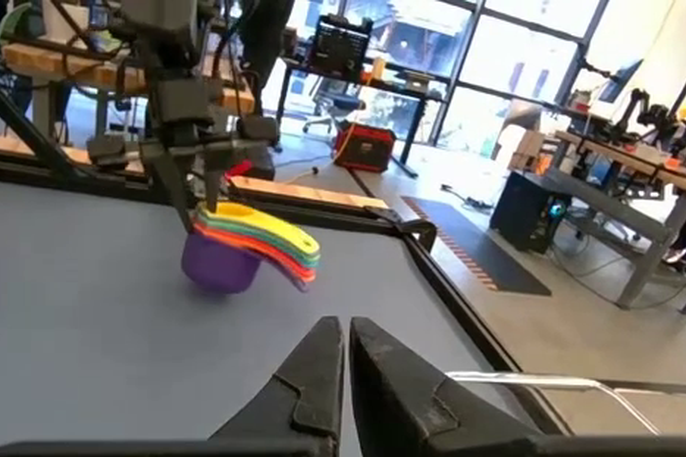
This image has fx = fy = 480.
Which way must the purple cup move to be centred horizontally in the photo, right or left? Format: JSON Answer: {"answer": "right"}
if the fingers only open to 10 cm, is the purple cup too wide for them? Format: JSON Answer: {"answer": false}
